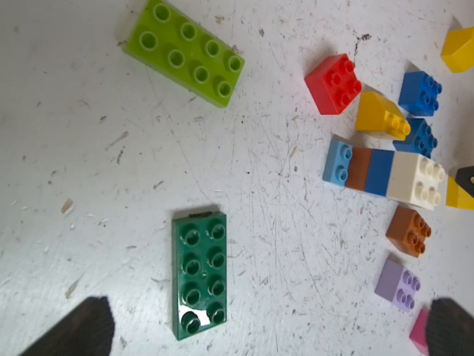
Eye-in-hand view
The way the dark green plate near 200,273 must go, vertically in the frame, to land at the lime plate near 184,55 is up.
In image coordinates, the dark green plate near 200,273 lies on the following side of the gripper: left.
